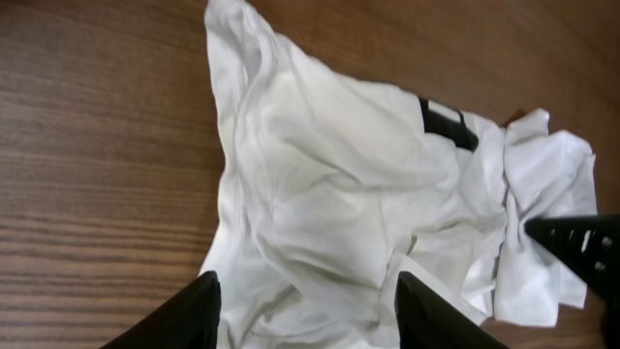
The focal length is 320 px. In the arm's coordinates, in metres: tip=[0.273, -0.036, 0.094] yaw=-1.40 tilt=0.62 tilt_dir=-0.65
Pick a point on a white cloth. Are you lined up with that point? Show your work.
White cloth: at (329, 184)
Going straight down, the gripper lands at: (229, 224)
Gap right in the image ≈ 0.067 m
Gap up in the image ≈ 0.021 m
Image right, in the arm's axes = (cos(yaw), sin(yaw)) = (cos(-1.40), sin(-1.40)) = (0.170, -0.985)
Image up, in the arm's axes = (-sin(yaw), cos(yaw)) = (0.985, 0.170)
Move = gap right · image right + gap up · image up = 0.067 · (0.170, -0.985) + 0.021 · (0.985, 0.170) = (0.032, -0.062) m
Goal = tip + move = (0.273, -0.036) + (0.032, -0.062) = (0.305, -0.098) m
Length of the move = √(0.032² + (-0.062)²) = 0.070 m
Lined up (within 0.02 m)? 0.070 ≥ 0.02, so no
